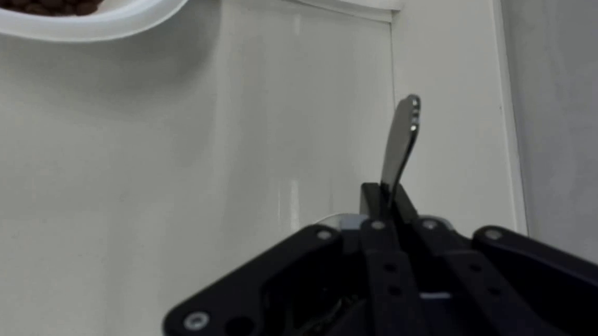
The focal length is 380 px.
Between the spot at pixel x=307, y=195 and the spot at x=401, y=138, what's the distance? -> About 13.9 cm
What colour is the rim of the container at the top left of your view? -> White.
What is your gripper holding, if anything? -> My gripper is holding a slim, silvery metal utensil.
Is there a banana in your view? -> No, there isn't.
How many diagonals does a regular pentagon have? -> A regular pentagon has five diagonals.
Please estimate how far the spot at pixel x=173, y=167 lies from the spot at pixel x=263, y=63. -> About 10.2 cm
